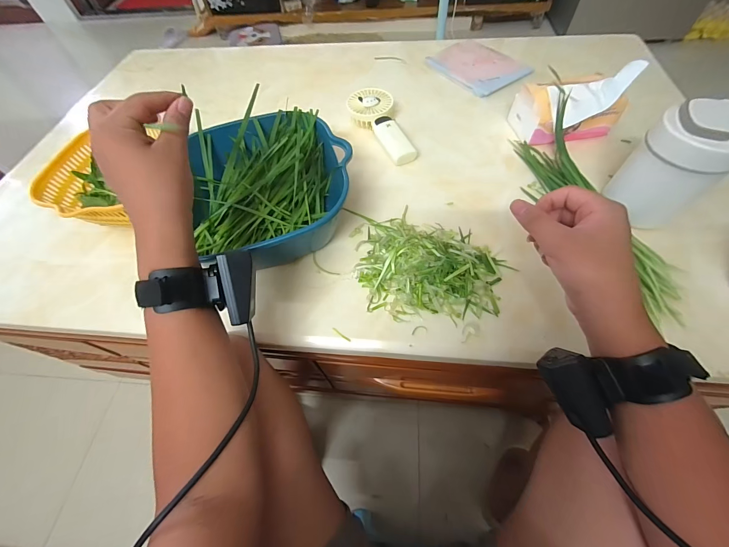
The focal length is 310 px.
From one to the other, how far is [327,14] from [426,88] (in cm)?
138.6

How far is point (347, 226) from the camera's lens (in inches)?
17.88

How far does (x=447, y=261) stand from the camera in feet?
1.251

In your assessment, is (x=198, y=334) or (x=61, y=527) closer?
(x=198, y=334)

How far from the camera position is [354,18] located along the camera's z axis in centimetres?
155.9

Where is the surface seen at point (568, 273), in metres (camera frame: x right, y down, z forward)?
(0.167, 0.000, 0.251)

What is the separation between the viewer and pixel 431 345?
0.361m

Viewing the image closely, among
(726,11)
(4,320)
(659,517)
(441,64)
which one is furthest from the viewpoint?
(726,11)

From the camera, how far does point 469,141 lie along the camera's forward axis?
535mm

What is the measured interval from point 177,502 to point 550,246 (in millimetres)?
356

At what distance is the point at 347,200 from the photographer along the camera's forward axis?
475mm

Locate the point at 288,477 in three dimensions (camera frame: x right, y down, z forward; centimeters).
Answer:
(-7.9, 21.1, 31.7)

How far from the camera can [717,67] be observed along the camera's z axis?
1.183 m

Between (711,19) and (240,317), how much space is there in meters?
1.975

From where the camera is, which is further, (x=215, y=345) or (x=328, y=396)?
(x=328, y=396)

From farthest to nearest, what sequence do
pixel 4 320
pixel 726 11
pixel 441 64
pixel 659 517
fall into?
pixel 726 11, pixel 441 64, pixel 4 320, pixel 659 517

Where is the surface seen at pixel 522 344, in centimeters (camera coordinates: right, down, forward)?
(18.0, 8.1, 35.0)

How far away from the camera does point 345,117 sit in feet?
1.984

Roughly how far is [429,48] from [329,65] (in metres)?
0.230

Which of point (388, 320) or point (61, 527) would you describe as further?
point (61, 527)

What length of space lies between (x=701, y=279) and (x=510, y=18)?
162.5cm

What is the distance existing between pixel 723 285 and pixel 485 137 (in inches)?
14.61

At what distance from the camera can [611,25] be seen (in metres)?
1.229
